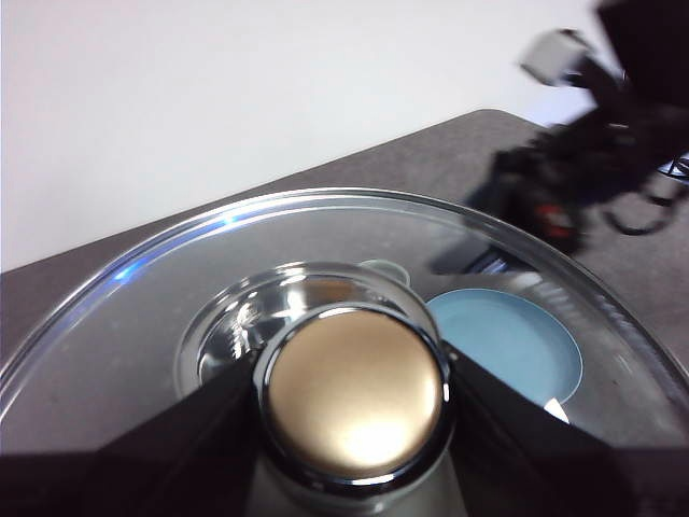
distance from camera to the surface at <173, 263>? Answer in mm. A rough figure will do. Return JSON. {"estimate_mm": 217}
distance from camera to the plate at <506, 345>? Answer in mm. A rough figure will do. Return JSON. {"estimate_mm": 611}
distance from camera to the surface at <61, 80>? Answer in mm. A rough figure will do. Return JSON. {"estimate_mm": 669}
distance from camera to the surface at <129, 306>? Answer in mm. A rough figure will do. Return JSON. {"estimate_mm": 209}
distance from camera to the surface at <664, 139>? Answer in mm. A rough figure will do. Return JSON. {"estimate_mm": 328}
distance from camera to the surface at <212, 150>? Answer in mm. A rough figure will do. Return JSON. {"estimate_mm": 857}
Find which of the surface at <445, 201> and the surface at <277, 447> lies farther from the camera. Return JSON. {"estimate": "surface at <445, 201>"}
